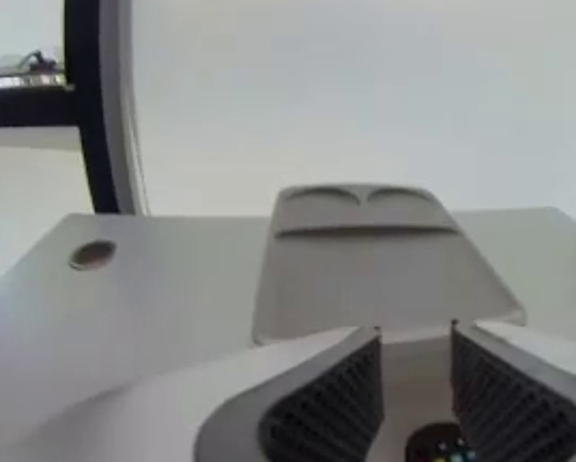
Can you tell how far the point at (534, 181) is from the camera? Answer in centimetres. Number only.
83.5
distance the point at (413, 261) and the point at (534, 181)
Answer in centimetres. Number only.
90.1
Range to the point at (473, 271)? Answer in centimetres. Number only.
24.4
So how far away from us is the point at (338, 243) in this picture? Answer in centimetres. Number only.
29.7
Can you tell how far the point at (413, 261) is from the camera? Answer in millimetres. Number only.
266
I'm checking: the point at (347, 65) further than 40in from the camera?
no
